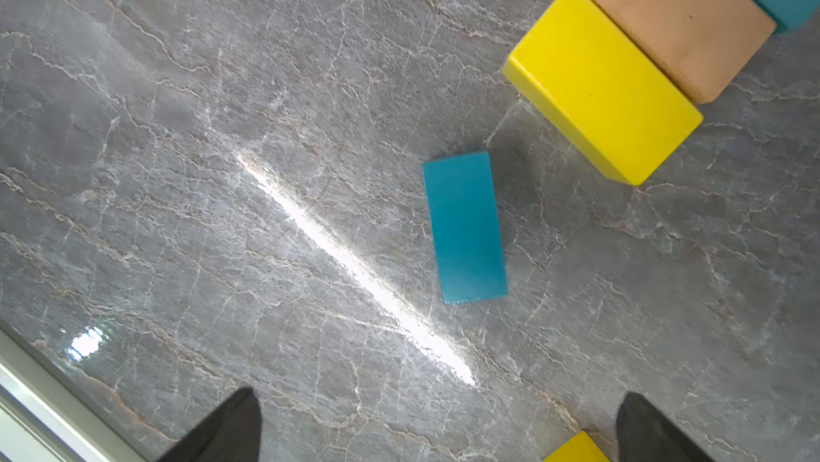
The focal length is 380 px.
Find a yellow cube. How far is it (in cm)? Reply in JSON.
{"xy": [579, 69], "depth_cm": 12.5}
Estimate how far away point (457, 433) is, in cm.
17.8
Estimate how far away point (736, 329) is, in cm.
16.2
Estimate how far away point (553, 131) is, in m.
0.157
